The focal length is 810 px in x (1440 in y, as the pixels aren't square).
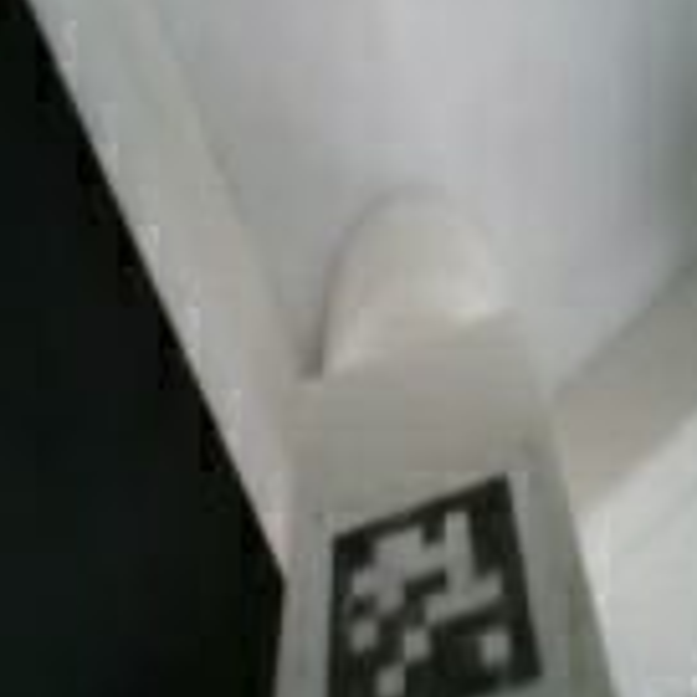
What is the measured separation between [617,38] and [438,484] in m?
0.070

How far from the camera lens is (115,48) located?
0.116 meters

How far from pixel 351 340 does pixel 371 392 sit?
0.69 inches

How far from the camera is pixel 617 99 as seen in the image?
5.47 inches

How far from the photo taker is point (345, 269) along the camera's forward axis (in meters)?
0.141

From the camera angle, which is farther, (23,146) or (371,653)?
(23,146)

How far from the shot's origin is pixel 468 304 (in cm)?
12.2

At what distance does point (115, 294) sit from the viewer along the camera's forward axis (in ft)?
0.486

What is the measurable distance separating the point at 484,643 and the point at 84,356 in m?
0.098

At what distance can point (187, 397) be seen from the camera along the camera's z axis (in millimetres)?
152

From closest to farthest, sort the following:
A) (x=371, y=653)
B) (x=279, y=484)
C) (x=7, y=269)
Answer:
(x=371, y=653)
(x=279, y=484)
(x=7, y=269)

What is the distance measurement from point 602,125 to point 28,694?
0.126 meters

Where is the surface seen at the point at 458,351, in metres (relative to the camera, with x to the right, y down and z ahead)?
(0.015, 0.000, 0.108)

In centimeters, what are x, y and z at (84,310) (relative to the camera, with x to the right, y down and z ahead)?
(-4.7, -0.4, 14.9)

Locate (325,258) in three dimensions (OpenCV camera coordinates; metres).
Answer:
(-0.004, -0.009, 0.146)

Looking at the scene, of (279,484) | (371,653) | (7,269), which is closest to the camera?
(371,653)

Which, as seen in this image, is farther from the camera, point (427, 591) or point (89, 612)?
point (89, 612)

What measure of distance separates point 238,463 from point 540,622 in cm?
6.3

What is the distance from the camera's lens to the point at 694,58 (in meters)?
0.137

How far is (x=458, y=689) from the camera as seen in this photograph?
0.072m

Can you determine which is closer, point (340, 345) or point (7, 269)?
point (340, 345)

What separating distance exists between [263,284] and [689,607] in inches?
3.12

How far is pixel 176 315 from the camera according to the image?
0.121 m
